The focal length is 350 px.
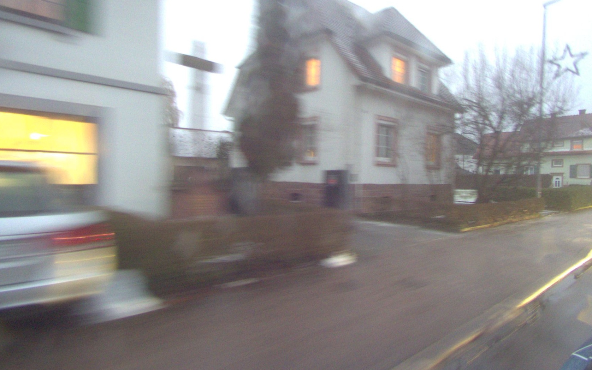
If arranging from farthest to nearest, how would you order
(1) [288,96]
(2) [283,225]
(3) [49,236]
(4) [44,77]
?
1. (4) [44,77]
2. (2) [283,225]
3. (1) [288,96]
4. (3) [49,236]

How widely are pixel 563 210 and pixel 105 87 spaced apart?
1956cm

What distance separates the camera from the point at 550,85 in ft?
38.5

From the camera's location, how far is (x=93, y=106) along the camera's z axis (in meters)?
7.22

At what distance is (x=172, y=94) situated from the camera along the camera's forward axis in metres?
8.18

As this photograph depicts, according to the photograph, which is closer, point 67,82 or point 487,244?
point 67,82

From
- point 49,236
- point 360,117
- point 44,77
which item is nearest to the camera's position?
point 49,236

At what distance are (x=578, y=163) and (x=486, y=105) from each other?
39.9 m

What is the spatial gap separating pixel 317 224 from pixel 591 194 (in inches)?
802

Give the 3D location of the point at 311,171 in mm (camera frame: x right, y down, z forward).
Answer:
(637, -533, 13969)

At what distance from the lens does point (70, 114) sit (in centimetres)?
696

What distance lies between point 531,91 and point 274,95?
1219cm

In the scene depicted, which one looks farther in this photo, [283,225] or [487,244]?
[487,244]

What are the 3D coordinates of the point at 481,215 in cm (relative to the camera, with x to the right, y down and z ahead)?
(541, 85, 1015)

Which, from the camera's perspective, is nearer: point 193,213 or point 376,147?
point 193,213

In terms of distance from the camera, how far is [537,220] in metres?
11.9

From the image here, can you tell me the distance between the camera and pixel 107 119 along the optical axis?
7396 mm

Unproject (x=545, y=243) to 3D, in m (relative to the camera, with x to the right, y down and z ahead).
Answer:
(5.61, 1.28, 7.81)

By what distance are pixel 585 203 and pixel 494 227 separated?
12.3 metres

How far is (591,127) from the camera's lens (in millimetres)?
42115

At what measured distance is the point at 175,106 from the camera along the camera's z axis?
8.15 meters

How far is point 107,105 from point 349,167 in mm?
7627

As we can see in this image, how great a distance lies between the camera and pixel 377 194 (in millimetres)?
13151
